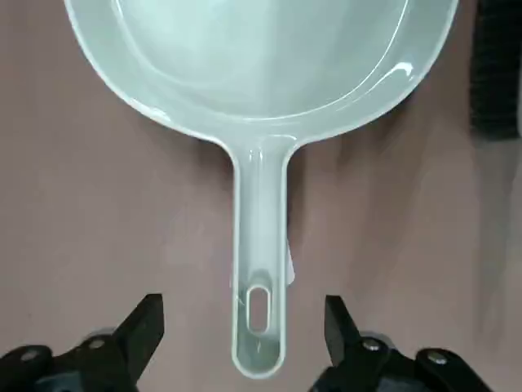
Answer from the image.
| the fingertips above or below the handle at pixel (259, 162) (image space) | below |
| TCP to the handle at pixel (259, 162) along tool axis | 29mm |
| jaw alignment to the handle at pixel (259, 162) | 6mm right, then 68mm up |
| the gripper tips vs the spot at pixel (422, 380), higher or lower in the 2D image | higher |
